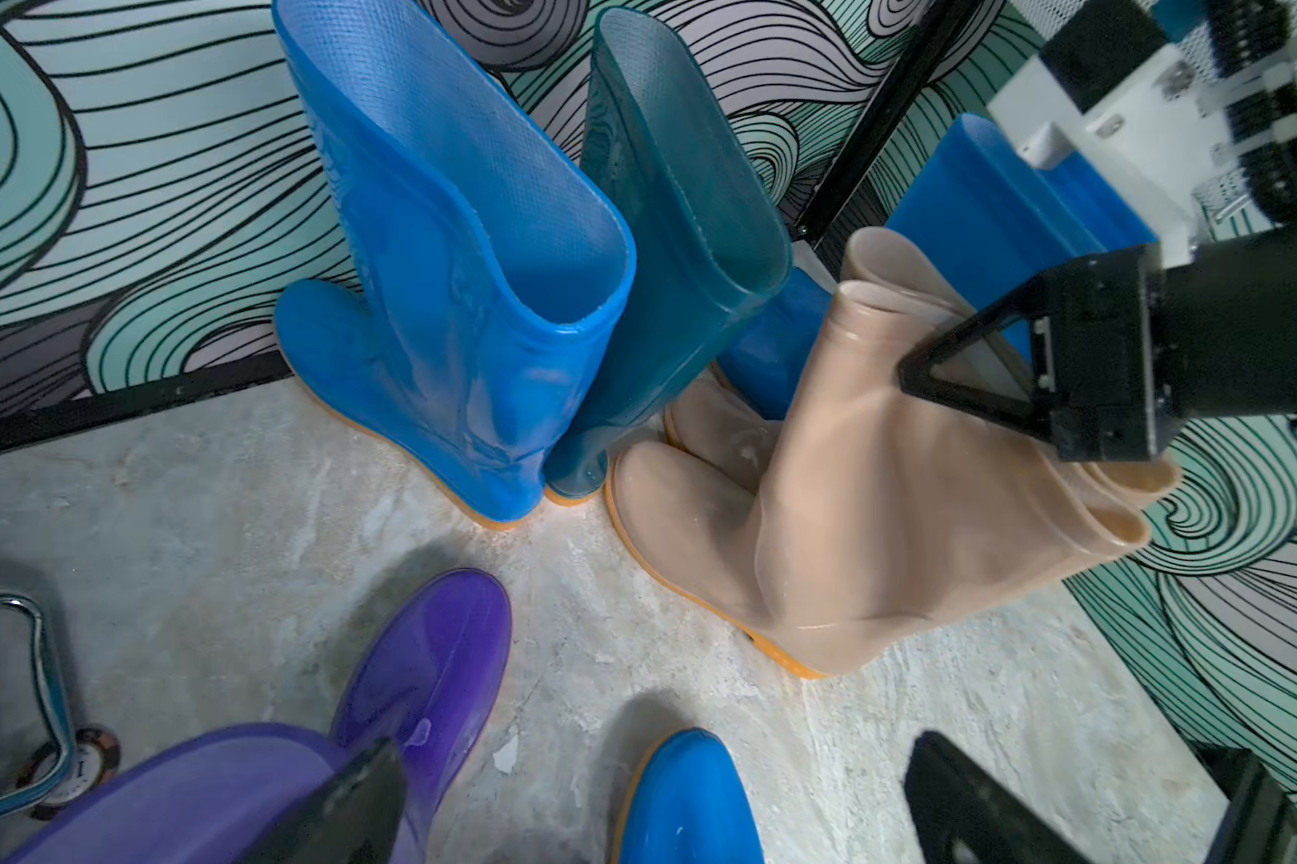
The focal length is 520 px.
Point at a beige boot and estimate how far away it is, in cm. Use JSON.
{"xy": [909, 515], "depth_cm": 27.8}
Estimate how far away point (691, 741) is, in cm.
33.2
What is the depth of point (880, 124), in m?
0.591
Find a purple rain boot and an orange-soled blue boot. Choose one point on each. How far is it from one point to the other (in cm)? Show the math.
Purple rain boot: at (428, 675), depth ~ 30.1 cm
Orange-soled blue boot: at (690, 855), depth ~ 30.1 cm
Offset across the image ~ 18.1 cm
Depth offset = 30.1 - 30.1 = 0.0 cm
Total distance = sqrt(offset across the image**2 + depth offset**2) = sqrt(18.1**2 + 0.0**2) = 18.1 cm
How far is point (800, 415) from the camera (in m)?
0.272
